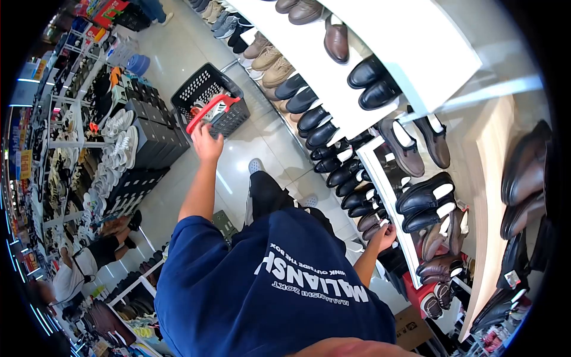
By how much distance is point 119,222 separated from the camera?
131.5 centimetres

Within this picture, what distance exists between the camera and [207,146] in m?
0.524

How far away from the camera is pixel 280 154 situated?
56.48 inches

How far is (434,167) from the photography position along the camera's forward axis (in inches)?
21.30

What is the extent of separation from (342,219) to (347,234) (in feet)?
0.491

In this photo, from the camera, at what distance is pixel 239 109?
107.4 cm

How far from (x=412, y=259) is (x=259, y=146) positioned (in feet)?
4.327

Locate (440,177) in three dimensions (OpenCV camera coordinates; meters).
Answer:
(0.617, -0.021, 0.490)

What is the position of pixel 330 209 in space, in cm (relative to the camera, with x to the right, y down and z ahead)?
(42.7, 22.3, 145.7)

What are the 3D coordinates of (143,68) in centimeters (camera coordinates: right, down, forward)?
(-145.9, -123.5, 125.4)

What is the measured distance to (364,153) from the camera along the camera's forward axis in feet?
2.003

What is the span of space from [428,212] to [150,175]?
1.879 meters

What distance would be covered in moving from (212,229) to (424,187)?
714 mm

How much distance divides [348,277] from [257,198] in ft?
1.625

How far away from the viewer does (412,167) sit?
556 millimetres

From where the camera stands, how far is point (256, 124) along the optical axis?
143.4 centimetres

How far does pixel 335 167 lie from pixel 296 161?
0.429 m

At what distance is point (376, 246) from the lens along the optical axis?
0.551m
